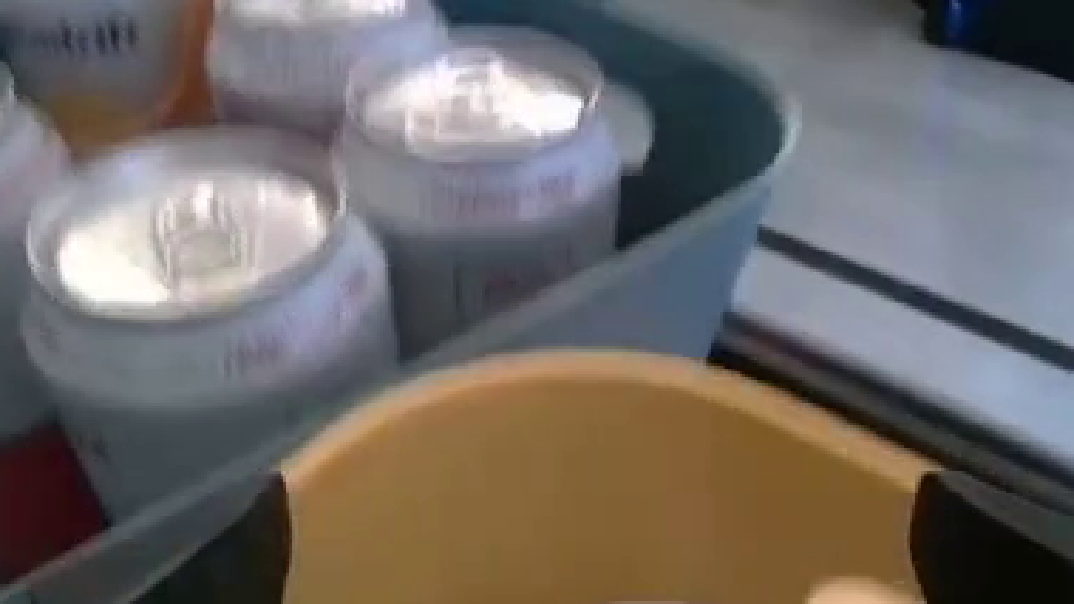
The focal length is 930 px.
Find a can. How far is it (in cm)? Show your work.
Location: (205, 324)
Edges: (42, 372), (348, 215)
Apparent size = √((348 − 42)² + (372 − 215)²) = 344 px
Real size ≈ 5.7 cm
Distance from the camera = focal length × real size / apparent size = 930 × 5.7 / 344 = 15.4 cm
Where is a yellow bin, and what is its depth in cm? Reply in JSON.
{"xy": [545, 486], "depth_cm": 15.3}
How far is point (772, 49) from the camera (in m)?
2.409
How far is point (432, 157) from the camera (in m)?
0.179
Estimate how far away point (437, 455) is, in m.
0.144
